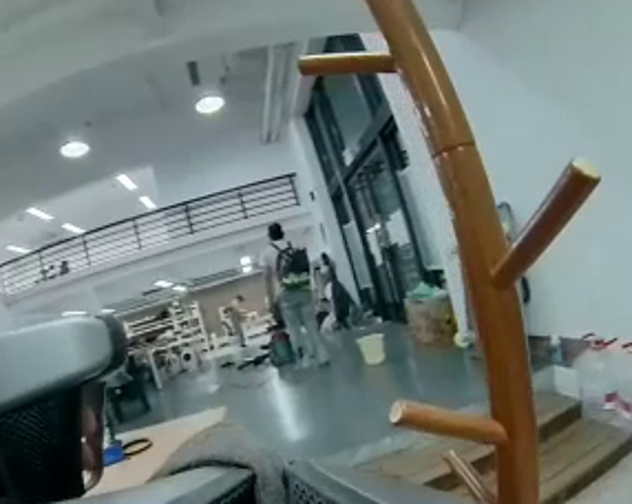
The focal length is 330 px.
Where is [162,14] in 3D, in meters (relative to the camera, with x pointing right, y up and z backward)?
(-0.822, 1.382, -1.629)

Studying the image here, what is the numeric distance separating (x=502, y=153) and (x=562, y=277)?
2.976ft

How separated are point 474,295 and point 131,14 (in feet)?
7.38

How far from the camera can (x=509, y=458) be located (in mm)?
198

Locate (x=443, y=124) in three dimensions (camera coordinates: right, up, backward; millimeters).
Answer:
(86, 87, -220)

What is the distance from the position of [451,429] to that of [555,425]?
6.314ft

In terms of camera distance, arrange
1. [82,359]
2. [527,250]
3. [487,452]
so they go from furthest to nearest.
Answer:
[487,452]
[527,250]
[82,359]

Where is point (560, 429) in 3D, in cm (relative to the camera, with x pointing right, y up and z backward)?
(135.3, -89.9, -145.2)

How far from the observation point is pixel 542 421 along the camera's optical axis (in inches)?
58.04

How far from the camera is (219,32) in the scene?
175.2 centimetres

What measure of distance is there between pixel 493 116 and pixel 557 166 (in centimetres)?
60.6

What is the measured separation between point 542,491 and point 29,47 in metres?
3.42

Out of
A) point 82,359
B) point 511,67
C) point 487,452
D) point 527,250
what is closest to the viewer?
point 82,359

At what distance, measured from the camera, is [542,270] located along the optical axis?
2004 millimetres

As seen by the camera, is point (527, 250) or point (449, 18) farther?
point (449, 18)

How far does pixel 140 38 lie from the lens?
5.320 ft

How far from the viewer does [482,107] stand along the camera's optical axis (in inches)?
88.34

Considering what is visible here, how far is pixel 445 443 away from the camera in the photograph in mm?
1551

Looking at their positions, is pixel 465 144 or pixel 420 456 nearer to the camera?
pixel 465 144

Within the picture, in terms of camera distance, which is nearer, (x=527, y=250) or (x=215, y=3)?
(x=527, y=250)

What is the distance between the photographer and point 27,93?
1455 mm

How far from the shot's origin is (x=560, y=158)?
175.4 cm

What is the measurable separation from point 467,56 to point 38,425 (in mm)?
2883
